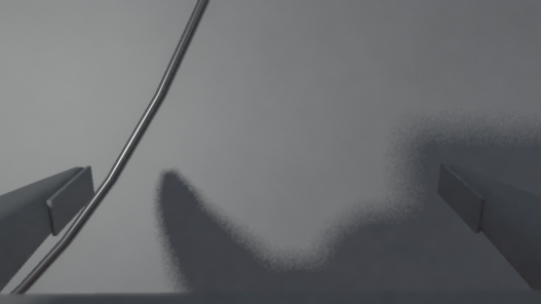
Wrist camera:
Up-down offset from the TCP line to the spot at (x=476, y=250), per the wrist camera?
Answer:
down 4.6 centimetres
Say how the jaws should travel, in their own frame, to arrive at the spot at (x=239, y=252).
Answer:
left 1.1 centimetres; down 4.4 centimetres; forward 3.4 centimetres
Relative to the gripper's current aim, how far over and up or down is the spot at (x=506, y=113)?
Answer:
right 9.9 centimetres; up 0.8 centimetres
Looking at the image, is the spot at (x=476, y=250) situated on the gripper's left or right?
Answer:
right
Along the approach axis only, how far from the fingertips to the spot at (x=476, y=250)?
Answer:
3.9 centimetres
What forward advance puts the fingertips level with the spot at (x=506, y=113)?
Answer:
5.4 centimetres
